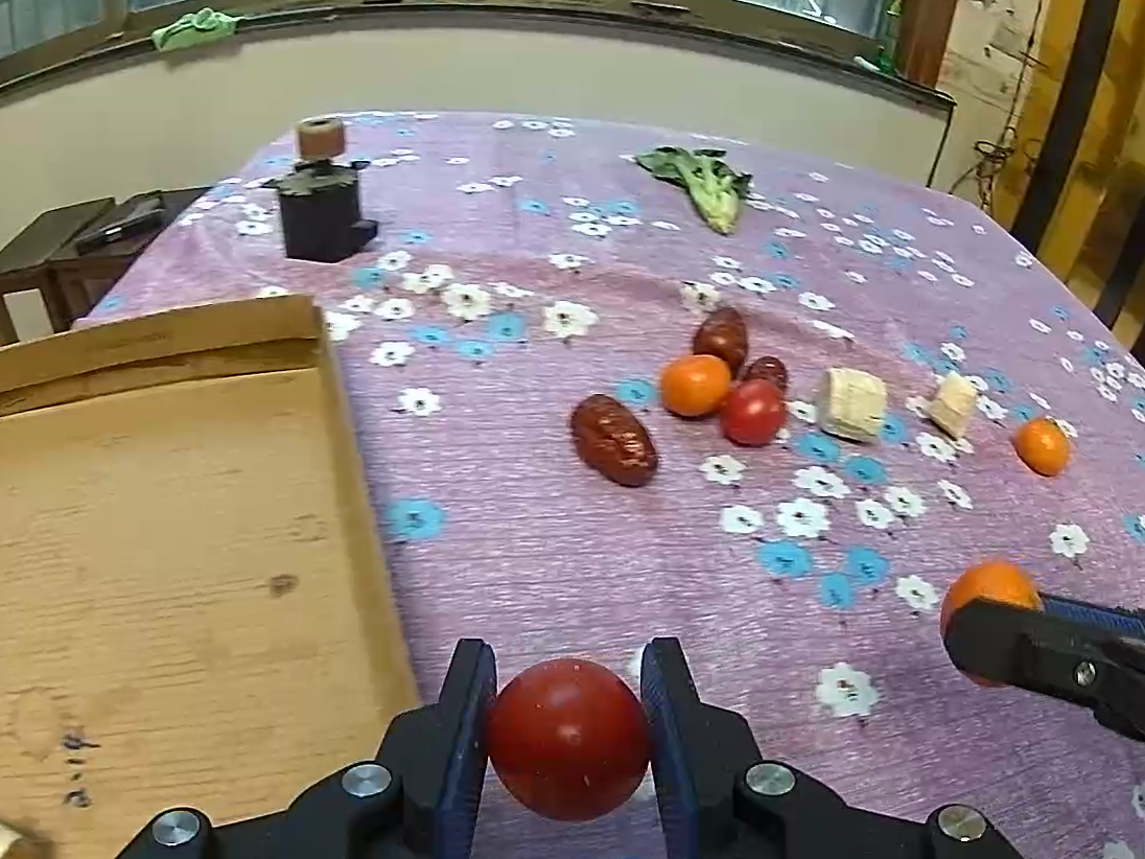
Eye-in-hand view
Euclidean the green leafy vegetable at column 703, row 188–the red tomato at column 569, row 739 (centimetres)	51.9
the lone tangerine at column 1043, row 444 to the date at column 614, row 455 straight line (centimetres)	26.4
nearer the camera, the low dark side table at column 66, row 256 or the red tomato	red tomato
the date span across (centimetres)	2.9
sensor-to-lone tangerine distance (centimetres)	30.2
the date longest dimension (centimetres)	4.4
